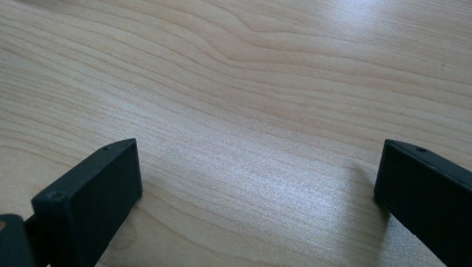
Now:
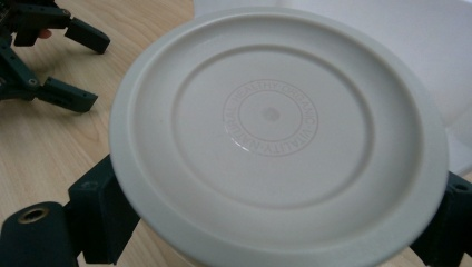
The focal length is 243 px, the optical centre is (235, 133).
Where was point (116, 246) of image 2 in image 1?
on the gripper
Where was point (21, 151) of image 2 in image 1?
out of view
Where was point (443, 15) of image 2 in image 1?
out of view
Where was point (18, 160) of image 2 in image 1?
out of view
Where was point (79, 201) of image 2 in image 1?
on the gripper
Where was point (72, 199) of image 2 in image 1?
on the gripper
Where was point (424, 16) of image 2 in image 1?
out of view
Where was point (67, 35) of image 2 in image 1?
out of view
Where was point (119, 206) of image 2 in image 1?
on the gripper
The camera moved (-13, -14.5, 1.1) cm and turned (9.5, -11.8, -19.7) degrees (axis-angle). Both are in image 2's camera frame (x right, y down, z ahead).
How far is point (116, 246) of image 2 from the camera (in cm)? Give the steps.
In image 1: it moves with the camera, so can't triangulate
Depth ≈ 7.1 cm
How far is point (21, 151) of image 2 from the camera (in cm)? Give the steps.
In image 1: out of view, so can't triangulate
Depth ≈ 20.6 cm
